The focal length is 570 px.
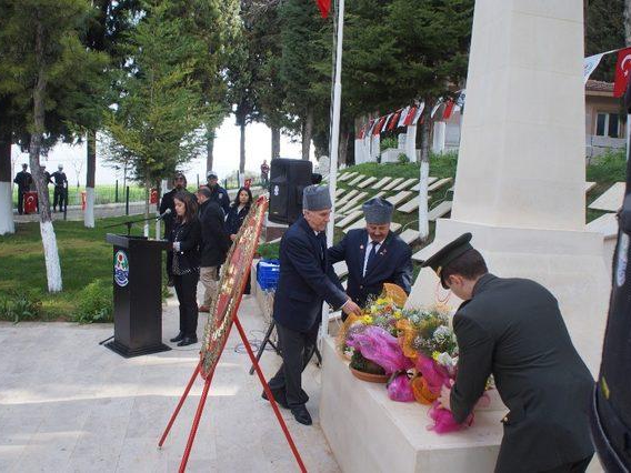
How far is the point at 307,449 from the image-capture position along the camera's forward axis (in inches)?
164

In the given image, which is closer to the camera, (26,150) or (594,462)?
(594,462)

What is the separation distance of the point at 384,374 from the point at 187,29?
1947 cm

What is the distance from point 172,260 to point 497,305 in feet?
17.5

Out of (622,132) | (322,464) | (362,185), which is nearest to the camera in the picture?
(322,464)

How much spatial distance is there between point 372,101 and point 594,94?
1741cm

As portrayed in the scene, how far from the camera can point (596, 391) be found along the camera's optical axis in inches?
51.2

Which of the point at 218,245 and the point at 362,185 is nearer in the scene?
the point at 218,245

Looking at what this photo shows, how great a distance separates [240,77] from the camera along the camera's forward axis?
34.4 metres

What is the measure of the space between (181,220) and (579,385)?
549 cm

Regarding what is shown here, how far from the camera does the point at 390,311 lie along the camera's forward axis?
11.8 ft

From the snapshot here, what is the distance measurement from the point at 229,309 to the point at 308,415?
72.2 inches

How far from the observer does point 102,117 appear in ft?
39.0

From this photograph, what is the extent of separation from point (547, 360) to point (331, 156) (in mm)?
3835

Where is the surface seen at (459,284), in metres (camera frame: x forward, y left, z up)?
(2.48, -0.63, -0.21)

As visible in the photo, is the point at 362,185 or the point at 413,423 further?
the point at 362,185

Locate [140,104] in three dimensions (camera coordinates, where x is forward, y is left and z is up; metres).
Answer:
(11.64, 3.58, 2.69)

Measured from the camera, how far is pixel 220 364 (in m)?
6.01

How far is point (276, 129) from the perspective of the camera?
3751 centimetres

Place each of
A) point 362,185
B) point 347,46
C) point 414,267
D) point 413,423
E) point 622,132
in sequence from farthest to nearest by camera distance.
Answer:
point 622,132, point 362,185, point 347,46, point 414,267, point 413,423

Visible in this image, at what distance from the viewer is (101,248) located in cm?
1399

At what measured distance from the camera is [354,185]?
18.4 m

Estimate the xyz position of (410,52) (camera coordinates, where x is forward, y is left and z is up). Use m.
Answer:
(10.41, -1.75, 3.39)
